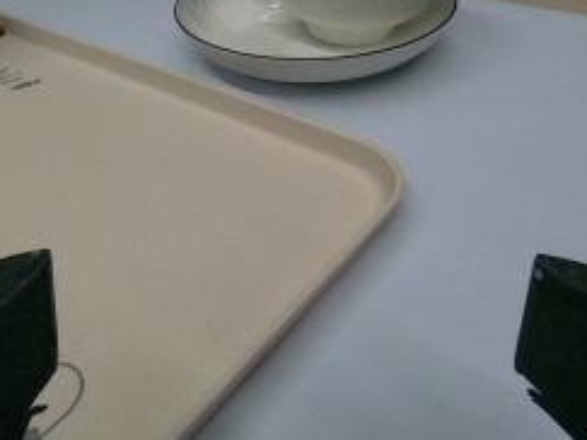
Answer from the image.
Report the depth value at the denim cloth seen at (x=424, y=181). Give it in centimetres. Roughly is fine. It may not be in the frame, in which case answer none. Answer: none
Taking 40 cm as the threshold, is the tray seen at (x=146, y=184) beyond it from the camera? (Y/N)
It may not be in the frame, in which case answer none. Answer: N
